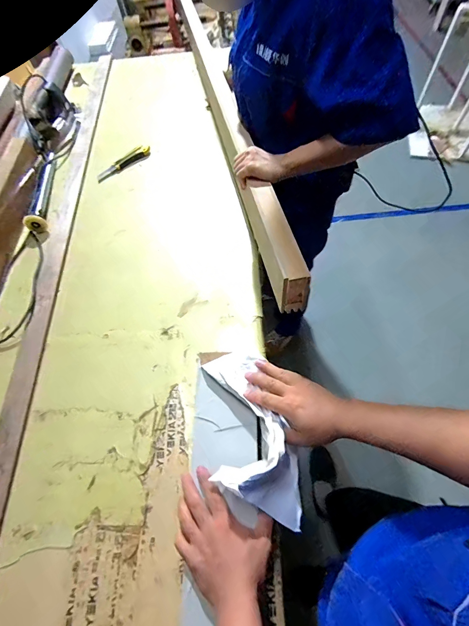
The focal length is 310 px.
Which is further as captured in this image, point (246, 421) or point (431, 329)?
point (431, 329)

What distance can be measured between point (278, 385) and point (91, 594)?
441 millimetres

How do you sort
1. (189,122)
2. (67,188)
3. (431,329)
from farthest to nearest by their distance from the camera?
1. (431,329)
2. (189,122)
3. (67,188)

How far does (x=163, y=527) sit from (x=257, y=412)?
0.830ft

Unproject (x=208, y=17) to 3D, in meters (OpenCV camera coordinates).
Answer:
(-0.155, -1.767, 1.831)

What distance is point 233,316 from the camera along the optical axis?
2.300ft

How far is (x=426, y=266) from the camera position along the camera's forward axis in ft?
5.904

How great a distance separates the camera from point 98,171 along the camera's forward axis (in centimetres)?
97.3

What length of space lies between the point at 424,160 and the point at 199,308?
2.266m

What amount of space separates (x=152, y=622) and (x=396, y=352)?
6.050 feet

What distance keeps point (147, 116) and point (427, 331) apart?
1.821m

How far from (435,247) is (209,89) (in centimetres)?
150.2

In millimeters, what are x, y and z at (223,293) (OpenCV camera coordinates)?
(-26, -46, 737)

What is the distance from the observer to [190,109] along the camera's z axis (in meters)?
1.114

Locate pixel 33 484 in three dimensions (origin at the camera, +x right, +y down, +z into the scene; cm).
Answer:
(-37.5, 31.9, 57.0)

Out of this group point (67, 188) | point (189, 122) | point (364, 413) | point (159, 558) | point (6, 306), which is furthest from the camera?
point (189, 122)

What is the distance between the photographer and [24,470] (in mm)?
581

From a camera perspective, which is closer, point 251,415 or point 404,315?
point 251,415

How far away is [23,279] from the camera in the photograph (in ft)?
2.607

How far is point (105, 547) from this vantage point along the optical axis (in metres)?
0.510

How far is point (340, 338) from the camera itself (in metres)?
2.007

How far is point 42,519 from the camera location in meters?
0.544

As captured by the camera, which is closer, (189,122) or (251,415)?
(251,415)
